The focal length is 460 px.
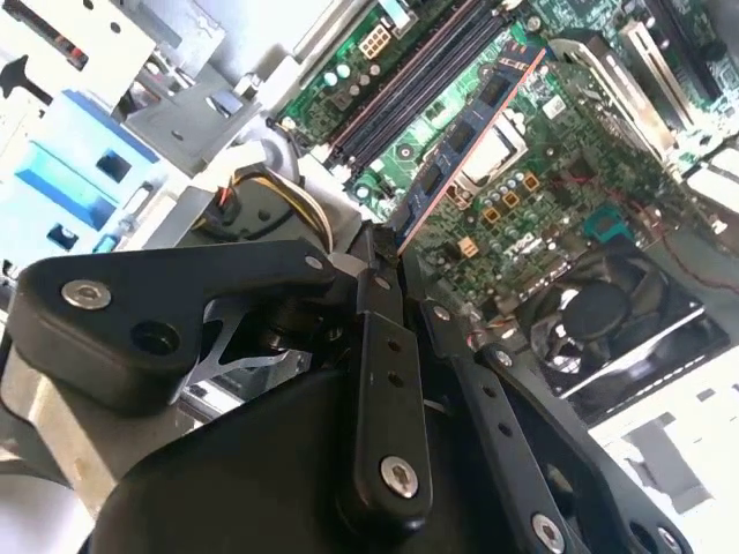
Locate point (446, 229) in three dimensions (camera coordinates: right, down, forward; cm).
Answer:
(6.2, -3.7, 36.4)

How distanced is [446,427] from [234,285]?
0.049 m

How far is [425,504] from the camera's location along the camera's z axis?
0.201 ft

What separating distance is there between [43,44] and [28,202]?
0.061 metres

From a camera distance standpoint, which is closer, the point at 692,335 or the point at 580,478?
the point at 580,478

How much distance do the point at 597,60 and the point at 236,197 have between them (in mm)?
260

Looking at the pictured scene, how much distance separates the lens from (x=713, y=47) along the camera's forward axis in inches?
11.65

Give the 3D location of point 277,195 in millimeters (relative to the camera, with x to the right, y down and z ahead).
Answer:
(-70, -63, 355)

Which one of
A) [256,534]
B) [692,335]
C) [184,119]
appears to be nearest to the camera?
[256,534]

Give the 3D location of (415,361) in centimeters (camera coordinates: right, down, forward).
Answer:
(0.9, 1.7, 9.0)

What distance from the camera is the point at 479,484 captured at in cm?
7.2

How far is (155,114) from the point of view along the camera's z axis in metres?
0.204

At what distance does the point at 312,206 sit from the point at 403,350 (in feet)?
0.883

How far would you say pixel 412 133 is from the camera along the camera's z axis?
0.326 meters

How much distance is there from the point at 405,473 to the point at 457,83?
298 millimetres

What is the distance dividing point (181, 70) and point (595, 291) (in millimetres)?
291

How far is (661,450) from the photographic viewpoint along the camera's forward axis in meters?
0.420

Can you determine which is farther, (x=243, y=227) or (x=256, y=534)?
(x=243, y=227)

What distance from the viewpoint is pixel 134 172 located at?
17.9cm

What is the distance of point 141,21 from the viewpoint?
24.9cm

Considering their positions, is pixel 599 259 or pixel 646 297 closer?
pixel 646 297

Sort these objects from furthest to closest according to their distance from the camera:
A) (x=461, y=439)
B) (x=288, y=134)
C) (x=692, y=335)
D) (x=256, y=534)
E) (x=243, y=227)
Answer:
(x=243, y=227) → (x=288, y=134) → (x=692, y=335) → (x=461, y=439) → (x=256, y=534)

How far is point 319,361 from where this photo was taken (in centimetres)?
10.7
